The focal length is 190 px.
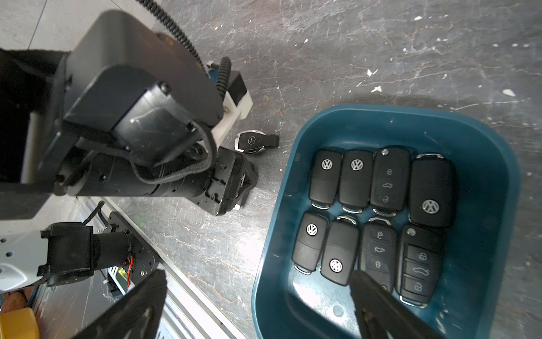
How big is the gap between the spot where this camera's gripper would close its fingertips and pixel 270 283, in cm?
14.4

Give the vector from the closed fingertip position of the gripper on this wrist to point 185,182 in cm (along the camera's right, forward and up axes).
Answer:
(-7.2, 8.4, 3.9)

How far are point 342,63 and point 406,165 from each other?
15.6 cm

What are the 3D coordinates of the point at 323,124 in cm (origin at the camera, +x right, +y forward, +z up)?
(6.9, 21.0, 4.6)

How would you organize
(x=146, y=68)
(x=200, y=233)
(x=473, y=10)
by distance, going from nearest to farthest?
1. (x=146, y=68)
2. (x=473, y=10)
3. (x=200, y=233)

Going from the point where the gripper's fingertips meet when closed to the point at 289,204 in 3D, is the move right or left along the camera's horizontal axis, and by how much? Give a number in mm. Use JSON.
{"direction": "right", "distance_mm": 33}

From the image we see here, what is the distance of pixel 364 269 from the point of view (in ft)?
0.647

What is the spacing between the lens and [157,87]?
8.9cm

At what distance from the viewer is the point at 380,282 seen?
190 mm

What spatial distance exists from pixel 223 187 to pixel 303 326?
179 mm

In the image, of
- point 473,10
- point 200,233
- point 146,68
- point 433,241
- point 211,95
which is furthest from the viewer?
point 200,233

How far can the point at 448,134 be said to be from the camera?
16.4 centimetres

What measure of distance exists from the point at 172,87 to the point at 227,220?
245mm

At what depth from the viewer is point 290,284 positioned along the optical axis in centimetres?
24.3

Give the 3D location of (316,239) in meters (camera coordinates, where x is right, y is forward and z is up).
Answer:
(0.065, 0.225, -0.077)

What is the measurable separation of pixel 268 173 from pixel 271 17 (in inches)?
10.39

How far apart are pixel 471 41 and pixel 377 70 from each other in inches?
3.44

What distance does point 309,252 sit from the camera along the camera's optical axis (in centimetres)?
22.6

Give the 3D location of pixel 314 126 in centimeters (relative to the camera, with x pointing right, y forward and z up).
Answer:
(5.8, 20.7, 4.4)

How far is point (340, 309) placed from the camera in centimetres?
21.5

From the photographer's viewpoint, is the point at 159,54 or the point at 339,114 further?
the point at 339,114

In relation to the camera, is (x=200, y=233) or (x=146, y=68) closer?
(x=146, y=68)

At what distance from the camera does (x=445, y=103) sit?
0.677 ft

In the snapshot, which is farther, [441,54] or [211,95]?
[441,54]

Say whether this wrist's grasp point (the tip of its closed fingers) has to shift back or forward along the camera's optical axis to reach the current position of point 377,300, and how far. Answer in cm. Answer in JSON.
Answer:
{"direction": "back", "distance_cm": 2.0}

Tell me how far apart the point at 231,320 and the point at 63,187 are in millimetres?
263

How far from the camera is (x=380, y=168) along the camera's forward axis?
0.678 ft
